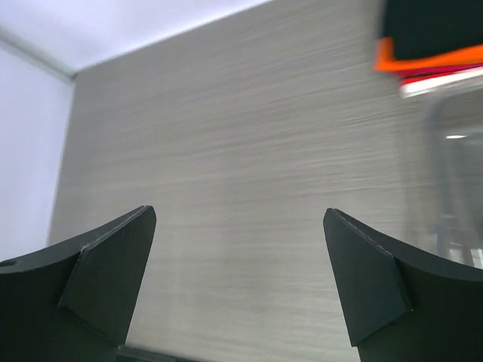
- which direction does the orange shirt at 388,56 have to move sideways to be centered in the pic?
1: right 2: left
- 2
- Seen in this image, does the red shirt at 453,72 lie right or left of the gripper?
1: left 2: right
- 2
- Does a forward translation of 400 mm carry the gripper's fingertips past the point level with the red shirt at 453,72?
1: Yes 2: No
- 1
